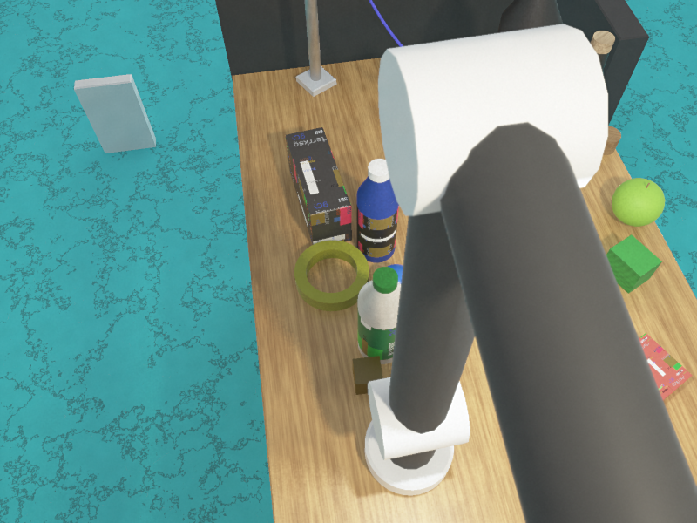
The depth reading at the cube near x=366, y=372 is 81.8 centimetres.
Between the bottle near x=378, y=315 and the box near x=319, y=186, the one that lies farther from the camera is the box.
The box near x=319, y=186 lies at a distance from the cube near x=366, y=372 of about 28.5 centimetres.
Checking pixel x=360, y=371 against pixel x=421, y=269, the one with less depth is pixel x=421, y=269.
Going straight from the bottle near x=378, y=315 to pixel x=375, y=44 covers 76.7 centimetres.
